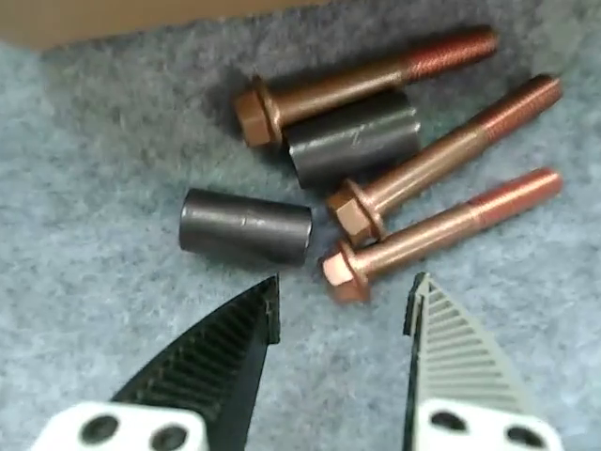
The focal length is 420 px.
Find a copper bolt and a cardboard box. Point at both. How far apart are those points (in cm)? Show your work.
Copper bolt: pixel (349, 270), depth ≈ 12.0 cm
Cardboard box: pixel (34, 23), depth ≈ 9.7 cm
Difference across the image ≈ 9.5 cm
Depth difference = 12.0 - 9.7 = 2.3 cm
Straight-line distance = sqrt(difference across the image^2 + depth difference^2) = sqrt(9.5^2 + 2.3^2) = 9.8 cm
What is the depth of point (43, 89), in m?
0.120
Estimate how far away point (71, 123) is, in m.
0.122
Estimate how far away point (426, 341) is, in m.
0.098
